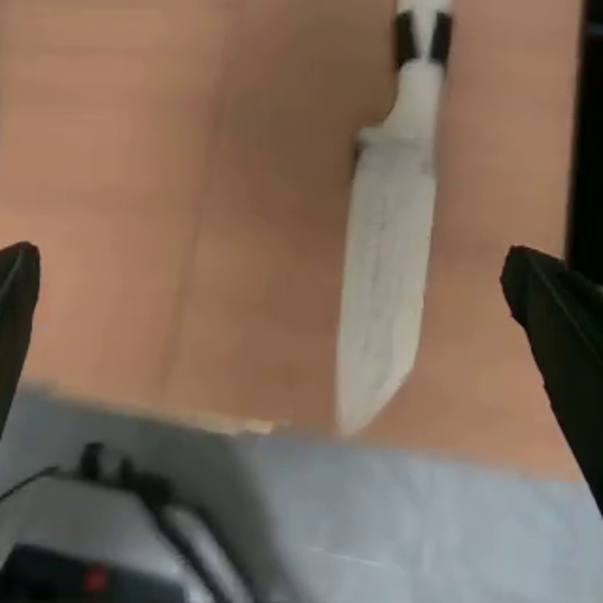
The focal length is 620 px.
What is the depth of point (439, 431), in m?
0.309
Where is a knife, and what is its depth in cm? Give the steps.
Pixel: (394, 171)
Opposite edges: (354, 183), (433, 191)
Size in pixels = √((433 - 354)² + (191 - 183)²) = 79 px
True size ≈ 4.2 cm
Depth = focal length · true size / size in pixels = 620 · 4.2 / 79 = 33.0 cm
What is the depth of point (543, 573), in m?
0.963
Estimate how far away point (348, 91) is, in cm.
36.4
